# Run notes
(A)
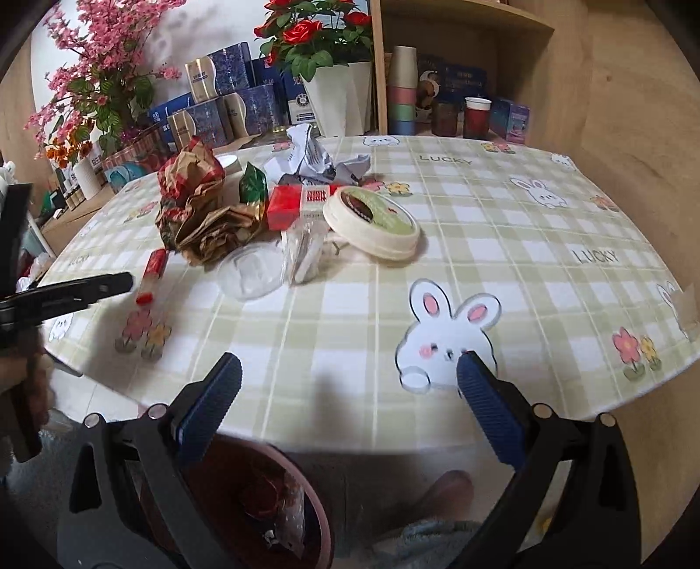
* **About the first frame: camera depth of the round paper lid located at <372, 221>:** 20.7 cm.
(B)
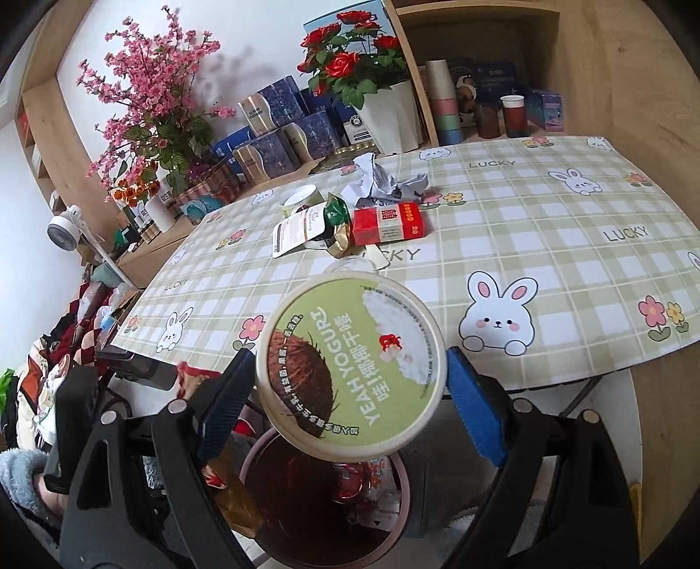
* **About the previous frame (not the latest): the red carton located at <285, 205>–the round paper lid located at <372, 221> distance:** 9.7 cm.
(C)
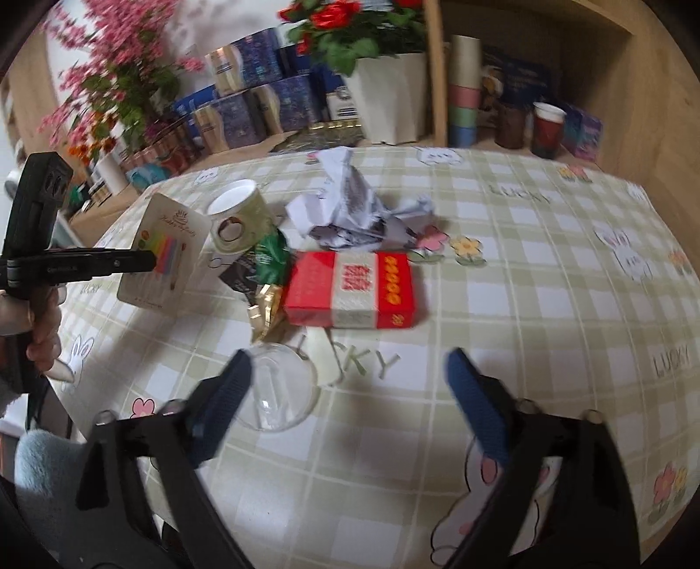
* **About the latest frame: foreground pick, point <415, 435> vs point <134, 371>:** Point <415, 435>.
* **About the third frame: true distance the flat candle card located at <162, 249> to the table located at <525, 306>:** 31.9 cm.
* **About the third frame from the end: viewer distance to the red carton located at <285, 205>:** 25.3 cm.
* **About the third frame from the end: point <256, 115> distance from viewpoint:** 69.2 cm.
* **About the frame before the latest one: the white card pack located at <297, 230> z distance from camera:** 40.6 cm.
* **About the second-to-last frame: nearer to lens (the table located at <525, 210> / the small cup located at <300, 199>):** The table.
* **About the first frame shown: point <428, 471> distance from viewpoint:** 11.7 cm.
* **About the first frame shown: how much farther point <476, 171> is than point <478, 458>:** 25.1 cm.
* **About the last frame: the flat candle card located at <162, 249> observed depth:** 20.4 cm.
